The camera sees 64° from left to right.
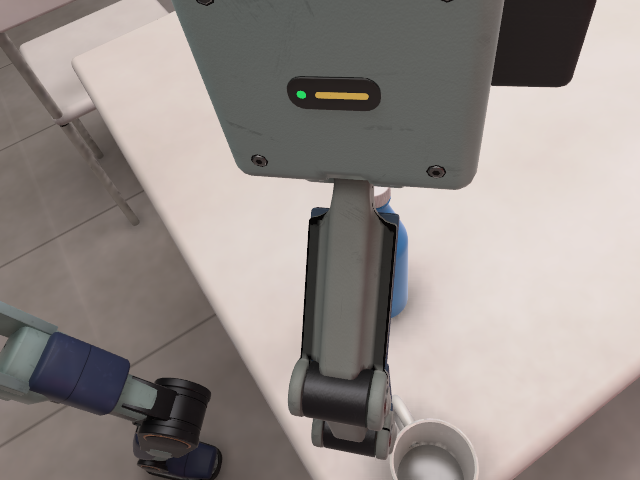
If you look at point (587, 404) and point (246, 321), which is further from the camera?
point (246, 321)

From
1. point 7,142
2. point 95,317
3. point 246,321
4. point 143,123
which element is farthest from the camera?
point 7,142

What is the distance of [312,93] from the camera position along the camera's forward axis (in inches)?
4.01

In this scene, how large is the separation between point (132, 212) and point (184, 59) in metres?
0.863

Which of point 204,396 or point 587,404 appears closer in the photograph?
point 587,404

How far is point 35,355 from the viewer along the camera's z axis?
0.697m

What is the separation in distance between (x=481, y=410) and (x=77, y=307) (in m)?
1.372

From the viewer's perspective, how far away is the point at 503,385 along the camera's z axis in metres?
0.510

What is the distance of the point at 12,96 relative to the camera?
7.331 feet

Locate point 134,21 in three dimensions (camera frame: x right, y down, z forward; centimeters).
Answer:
(-55.6, -65.5, 152.2)

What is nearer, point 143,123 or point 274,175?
point 274,175

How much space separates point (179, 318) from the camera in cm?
146.8

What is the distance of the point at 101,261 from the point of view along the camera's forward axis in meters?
1.630

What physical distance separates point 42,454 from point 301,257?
108.5cm

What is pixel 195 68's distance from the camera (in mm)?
895

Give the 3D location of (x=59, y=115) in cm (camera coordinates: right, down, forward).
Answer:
(-66.4, -31.7, 129.5)

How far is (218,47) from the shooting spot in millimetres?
98

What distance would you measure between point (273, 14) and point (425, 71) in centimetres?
2.9

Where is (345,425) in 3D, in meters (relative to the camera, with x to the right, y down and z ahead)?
(0.007, 0.055, 0.149)

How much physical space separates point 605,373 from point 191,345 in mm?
1124

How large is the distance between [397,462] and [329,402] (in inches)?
14.44

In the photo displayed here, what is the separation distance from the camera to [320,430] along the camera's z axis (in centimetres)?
16.9

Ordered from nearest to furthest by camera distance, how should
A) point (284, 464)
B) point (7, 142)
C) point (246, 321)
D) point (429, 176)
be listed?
point (429, 176) < point (246, 321) < point (284, 464) < point (7, 142)
